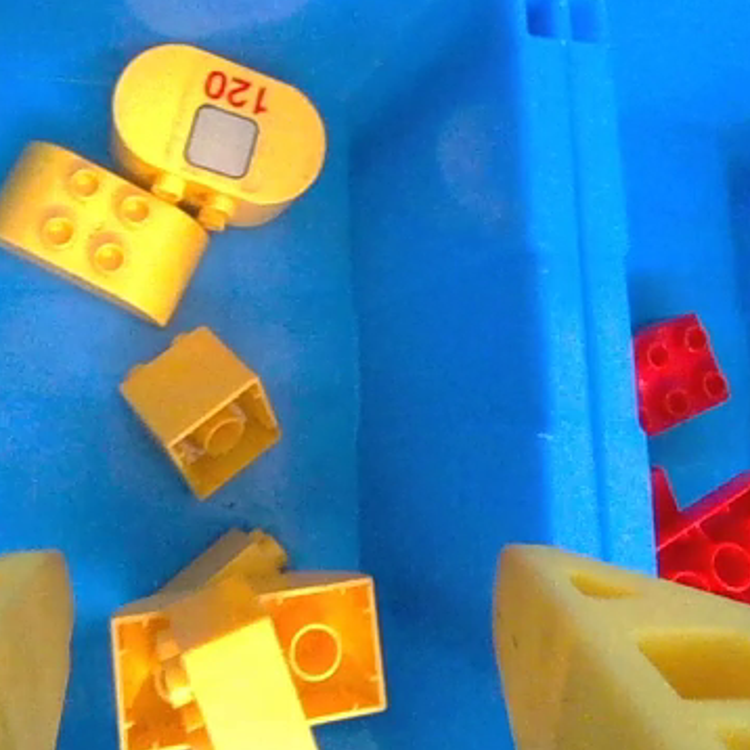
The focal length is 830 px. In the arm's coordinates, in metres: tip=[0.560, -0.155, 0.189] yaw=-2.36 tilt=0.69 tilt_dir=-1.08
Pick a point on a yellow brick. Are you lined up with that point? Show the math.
Yellow brick: pixel (63, 212)
Where the gripper would land if it went straight down: (153, 514)
Offset right in the image ≈ -0.031 m
Offset up in the image ≈ 0.085 m
Image right, in the arm's axes = (cos(yaw), sin(yaw)) = (cos(-2.36), sin(-2.36)) = (-0.710, -0.704)
Image up, in the arm's axes = (-sin(yaw), cos(yaw)) = (0.704, -0.710)
Move = offset right × image right + offset up × image up = -0.031 × (-0.710, -0.704) + 0.085 × (0.704, -0.710) = (0.082, -0.039) m
New position = tip + move = (0.560, -0.155) + (0.082, -0.039) = (0.642, -0.194) m
Length of the move = √(0.082² + (-0.039)²) = 0.091 m
Lined up (within 0.02 m)? 0.091 ≥ 0.02, so no
